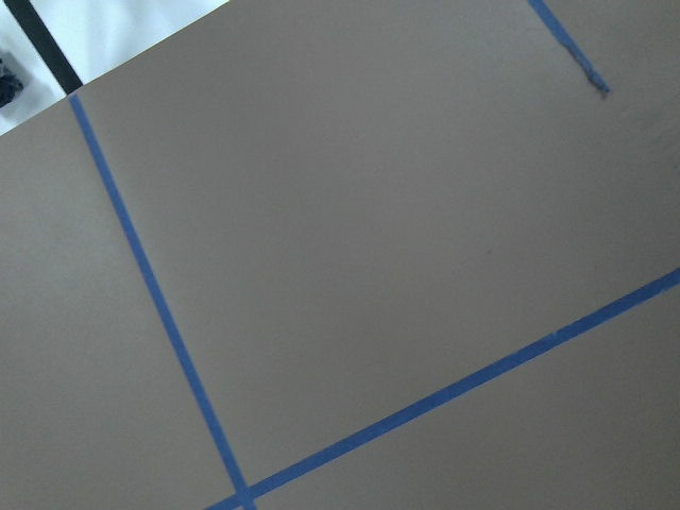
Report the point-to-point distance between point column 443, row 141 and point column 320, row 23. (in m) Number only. 0.154
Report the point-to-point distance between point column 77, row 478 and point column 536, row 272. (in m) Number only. 0.410
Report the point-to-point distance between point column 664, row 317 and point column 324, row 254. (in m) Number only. 0.261
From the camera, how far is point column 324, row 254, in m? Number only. 0.411
